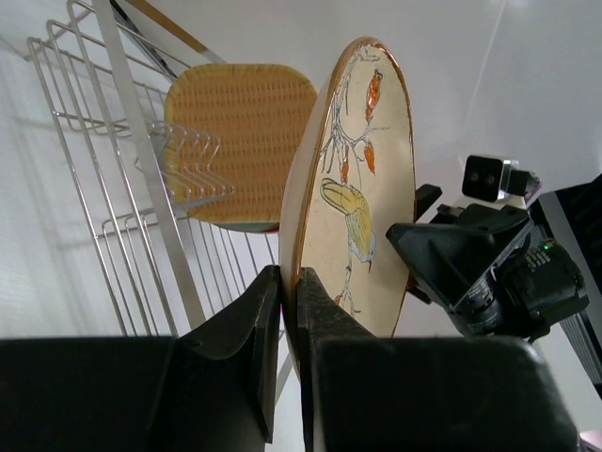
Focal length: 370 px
distance from camera to the bamboo-coloured plate seen at x=240, y=141 ... 46.7 centimetres
distance from camera to point x=373, y=141 ... 24.2 centimetres
distance from camera to point x=211, y=175 ... 46.2 centimetres
